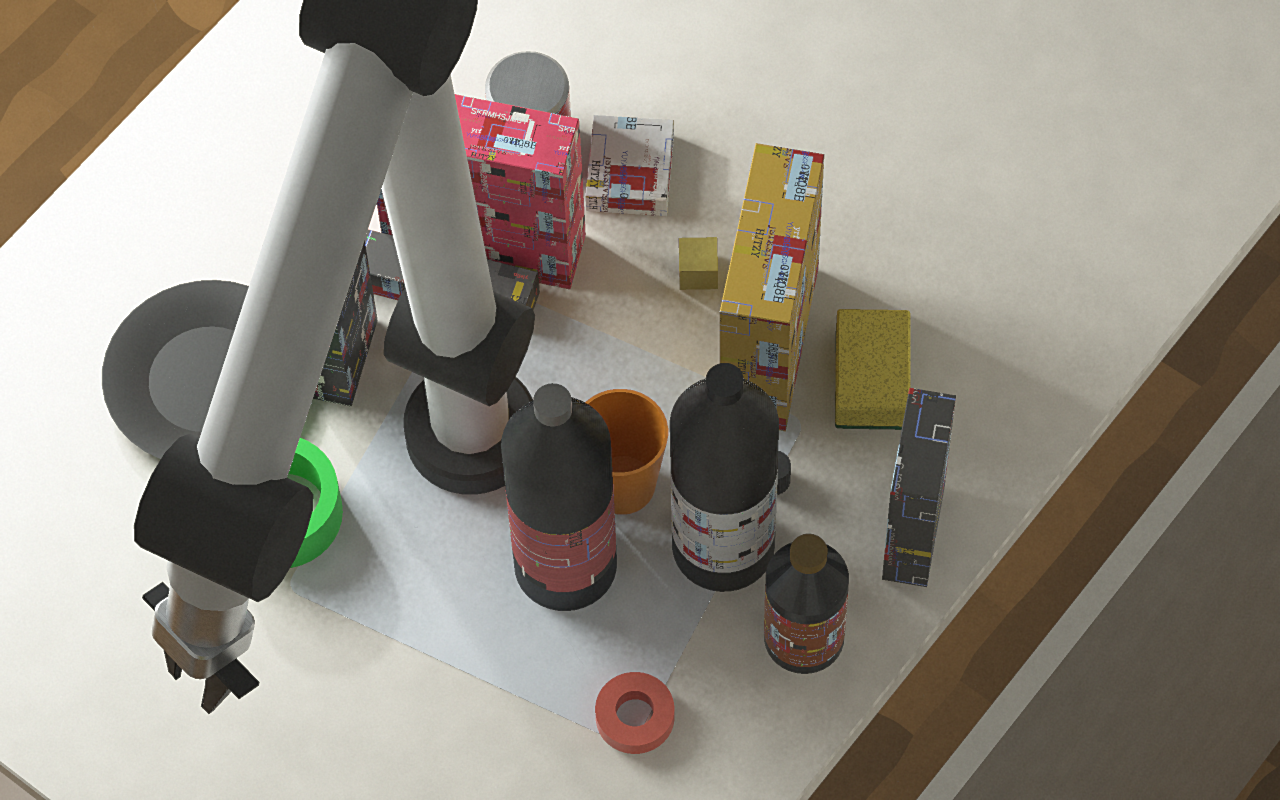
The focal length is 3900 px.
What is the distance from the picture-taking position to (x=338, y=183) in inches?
105.73

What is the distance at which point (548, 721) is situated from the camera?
326.3 centimetres

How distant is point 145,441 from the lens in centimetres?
336.8

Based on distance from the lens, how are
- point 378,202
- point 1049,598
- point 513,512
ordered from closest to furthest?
point 513,512 → point 378,202 → point 1049,598

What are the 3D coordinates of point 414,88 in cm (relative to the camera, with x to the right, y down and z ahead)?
(-15.6, -21.5, 269.0)

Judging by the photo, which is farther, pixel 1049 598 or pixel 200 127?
pixel 1049 598

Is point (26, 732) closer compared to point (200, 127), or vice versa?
point (26, 732)

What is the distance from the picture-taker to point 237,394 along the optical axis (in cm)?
270.1

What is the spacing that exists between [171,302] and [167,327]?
0.89 inches

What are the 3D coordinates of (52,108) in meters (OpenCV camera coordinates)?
(-0.686, -0.340, 4.554)

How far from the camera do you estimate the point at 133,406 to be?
338.9 centimetres

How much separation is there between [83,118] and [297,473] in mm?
1295

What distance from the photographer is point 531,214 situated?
3.339 m

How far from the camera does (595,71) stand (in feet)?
11.639

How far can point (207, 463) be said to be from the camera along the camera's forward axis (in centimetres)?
270.9

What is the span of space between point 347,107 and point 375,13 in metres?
0.068

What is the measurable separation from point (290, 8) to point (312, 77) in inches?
3.06
